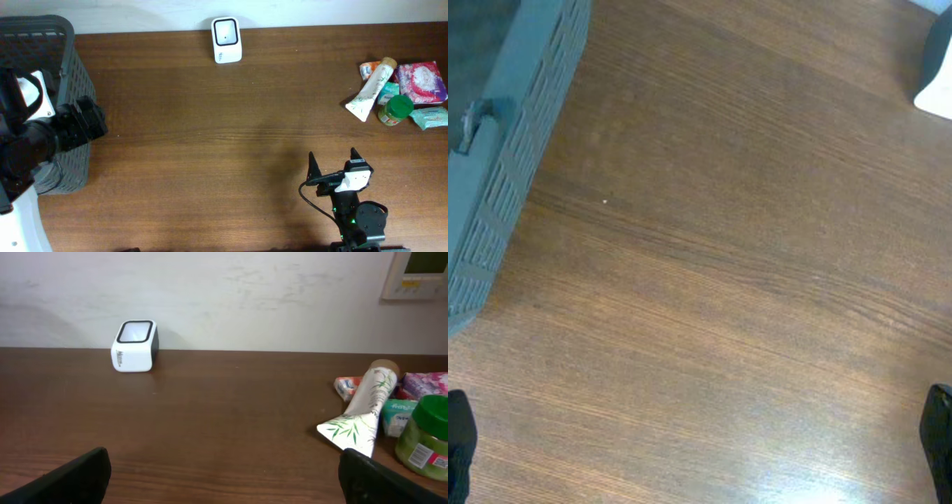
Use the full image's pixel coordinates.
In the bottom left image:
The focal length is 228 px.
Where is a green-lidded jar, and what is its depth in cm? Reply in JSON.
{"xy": [425, 437], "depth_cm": 26.0}
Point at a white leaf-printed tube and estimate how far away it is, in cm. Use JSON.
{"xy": [360, 411], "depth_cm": 34.7}
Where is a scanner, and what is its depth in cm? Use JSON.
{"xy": [134, 346], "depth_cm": 50.7}
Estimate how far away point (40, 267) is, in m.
0.56
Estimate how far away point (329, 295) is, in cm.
55.2
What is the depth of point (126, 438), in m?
0.34
